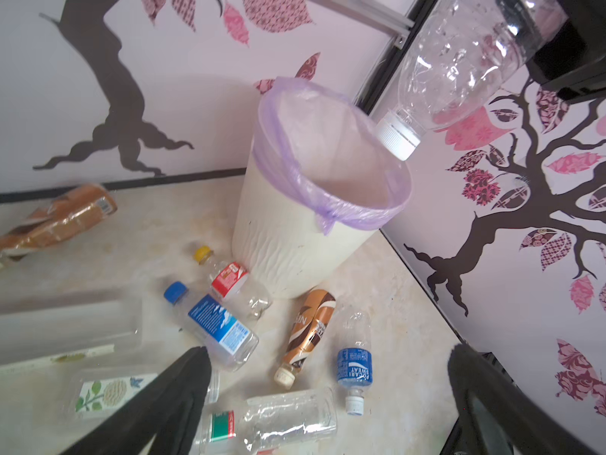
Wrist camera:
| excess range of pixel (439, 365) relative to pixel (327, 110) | 10.9 cm |
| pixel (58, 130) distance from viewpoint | 45.3 cm |
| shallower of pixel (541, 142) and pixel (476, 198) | Pixel (541, 142) |
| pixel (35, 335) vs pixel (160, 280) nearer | Pixel (35, 335) |
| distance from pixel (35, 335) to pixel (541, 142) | 87.5 cm |
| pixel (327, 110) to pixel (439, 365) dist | 58.8 cm |
